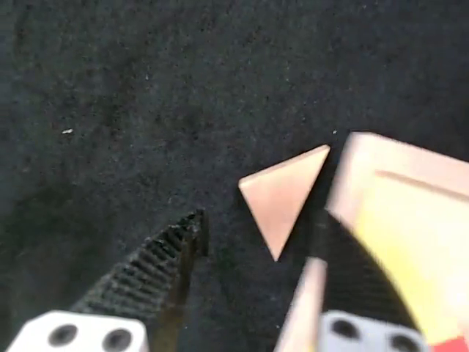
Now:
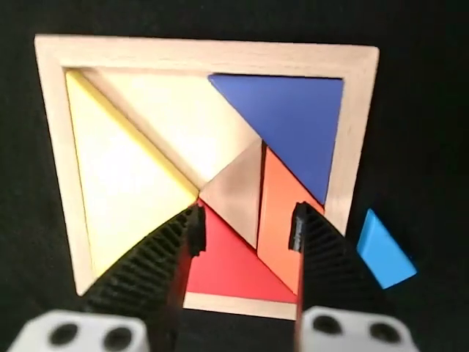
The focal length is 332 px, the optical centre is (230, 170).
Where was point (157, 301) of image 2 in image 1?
on the gripper
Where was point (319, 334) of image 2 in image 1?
on the gripper
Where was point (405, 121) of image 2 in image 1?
out of view
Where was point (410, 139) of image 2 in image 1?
out of view
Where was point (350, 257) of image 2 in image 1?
on the gripper
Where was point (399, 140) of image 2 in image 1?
out of view
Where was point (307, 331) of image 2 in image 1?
on the gripper
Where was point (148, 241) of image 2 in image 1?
on the gripper
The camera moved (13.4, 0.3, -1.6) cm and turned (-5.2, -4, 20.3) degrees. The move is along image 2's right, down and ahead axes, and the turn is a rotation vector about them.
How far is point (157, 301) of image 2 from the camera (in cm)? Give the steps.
Match in image 1: it moves with the camera, so can't triangulate
Estimated depth ≈ 8.4 cm
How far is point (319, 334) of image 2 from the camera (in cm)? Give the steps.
Match in image 1: it moves with the camera, so can't triangulate
Estimated depth ≈ 7.3 cm
